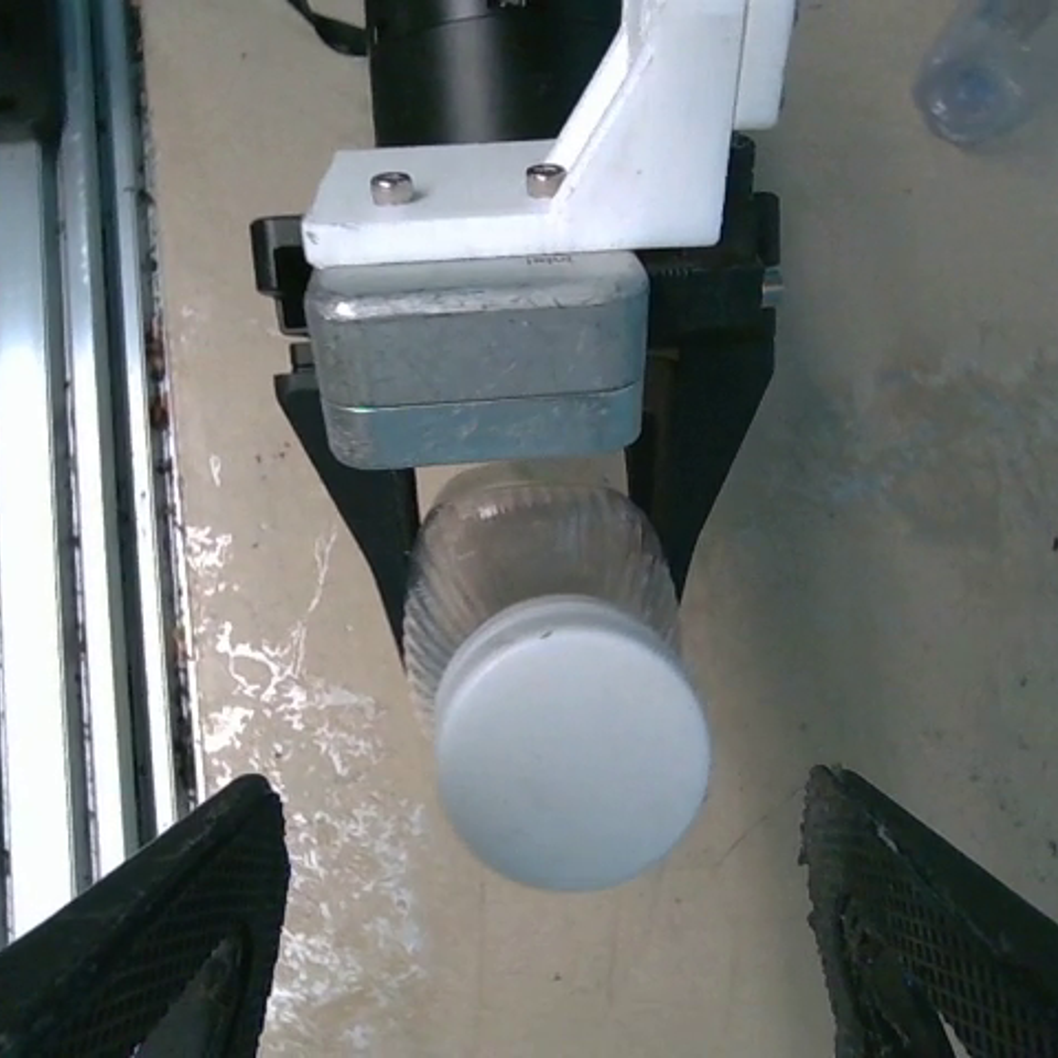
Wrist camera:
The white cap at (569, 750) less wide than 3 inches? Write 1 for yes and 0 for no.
1
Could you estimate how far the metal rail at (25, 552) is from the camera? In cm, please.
31.7 centimetres
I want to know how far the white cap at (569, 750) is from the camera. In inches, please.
4.6 inches
